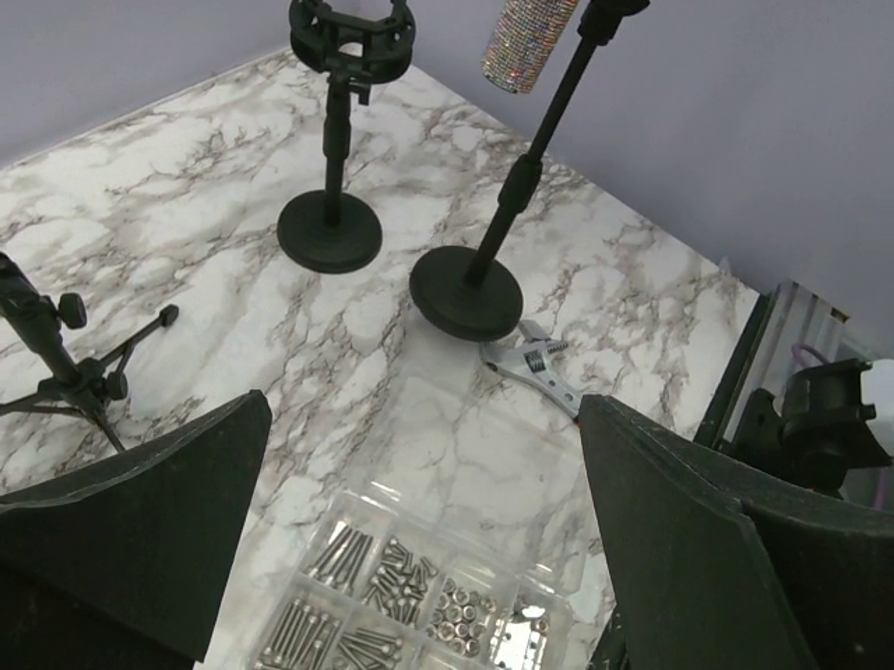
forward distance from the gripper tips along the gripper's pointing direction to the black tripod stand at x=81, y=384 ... 13.5 centimeters.
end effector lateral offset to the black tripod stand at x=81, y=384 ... Left: 24.8 centimeters.
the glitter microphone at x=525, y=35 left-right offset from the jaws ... Right: 5.2 centimeters.
